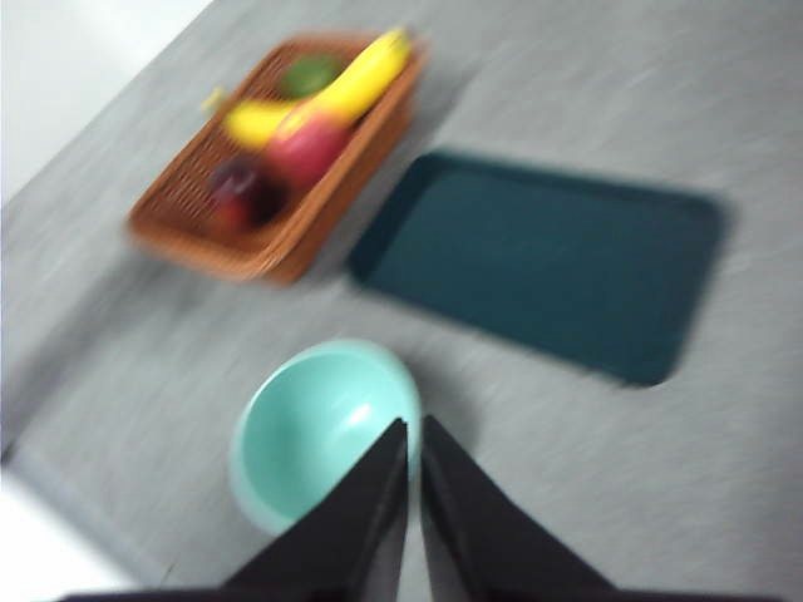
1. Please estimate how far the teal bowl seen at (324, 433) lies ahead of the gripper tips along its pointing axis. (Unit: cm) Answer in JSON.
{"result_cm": 23.5}
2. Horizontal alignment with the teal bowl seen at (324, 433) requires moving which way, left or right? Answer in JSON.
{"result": "left"}
